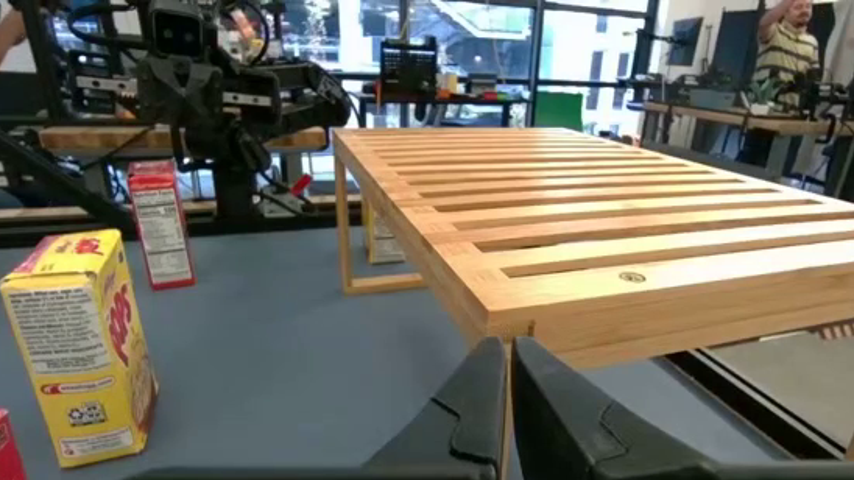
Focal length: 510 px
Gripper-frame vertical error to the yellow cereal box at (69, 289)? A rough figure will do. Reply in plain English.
The TCP, moving up or down in the gripper frame to center on the yellow cereal box at (69, 289), needs to go 4 centimetres down.
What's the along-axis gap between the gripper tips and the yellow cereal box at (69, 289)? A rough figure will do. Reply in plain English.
The axial distance from the jaws to the yellow cereal box at (69, 289) is 14 centimetres.
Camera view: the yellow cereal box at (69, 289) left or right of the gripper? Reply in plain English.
To bring the tool in line with the yellow cereal box at (69, 289), nudge it left.
